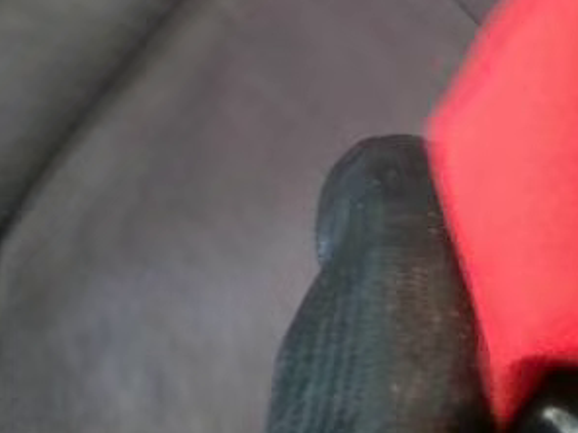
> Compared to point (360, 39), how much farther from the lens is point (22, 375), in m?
0.153
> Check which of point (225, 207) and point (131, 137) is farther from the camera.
point (131, 137)
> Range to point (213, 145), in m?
0.539
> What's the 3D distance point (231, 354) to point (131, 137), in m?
0.248
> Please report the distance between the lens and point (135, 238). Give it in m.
0.565
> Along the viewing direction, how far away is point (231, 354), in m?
0.448
